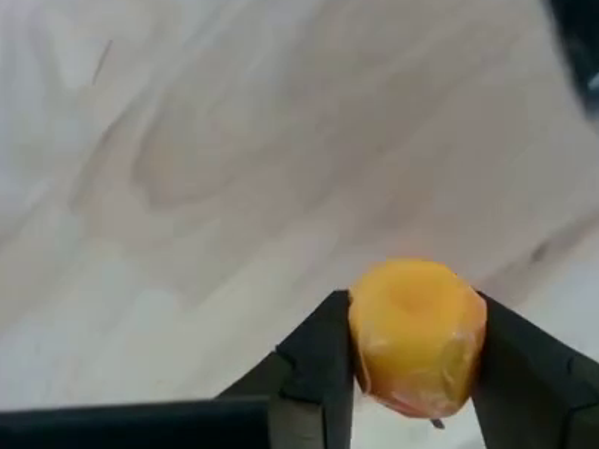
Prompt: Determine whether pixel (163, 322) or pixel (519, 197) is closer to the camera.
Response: Pixel (519, 197).

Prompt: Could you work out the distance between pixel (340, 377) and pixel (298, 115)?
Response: 6.6 cm.

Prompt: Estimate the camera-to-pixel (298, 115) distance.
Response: 11.5 cm.

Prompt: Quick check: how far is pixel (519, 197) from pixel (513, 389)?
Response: 5.8 cm.

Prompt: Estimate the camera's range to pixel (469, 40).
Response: 10.1 cm.

